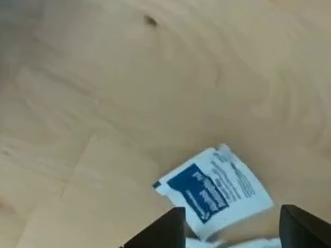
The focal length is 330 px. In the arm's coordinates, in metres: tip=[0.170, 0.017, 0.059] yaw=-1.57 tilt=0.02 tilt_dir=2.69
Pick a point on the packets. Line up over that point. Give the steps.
Packets: at (211, 190)
Spot straight below the gripper: (221, 155)
Error right in the image ~ -0.005 m
Error up in the image ~ -0.020 m
Image right, in the arm's axes = (cos(yaw), sin(yaw)) = (cos(-1.57), sin(-1.57)) = (0.001, -1.000)
Image up, in the arm's axes = (-sin(yaw), cos(yaw)) = (1.000, 0.001)
Move = error right * image right + error up * image up = -0.005 * (0.001, -1.000) + (-0.020) * (1.000, 0.001) = (-0.020, 0.005) m
New position = tip + move = (0.170, 0.017) + (-0.020, 0.005) = (0.150, 0.022) m
Distance to move = sqrt((-0.020)**2 + 0.005**2) = 0.021 m
Already lined up (within 0.02 m)? 0.021 >= 0.02, so no
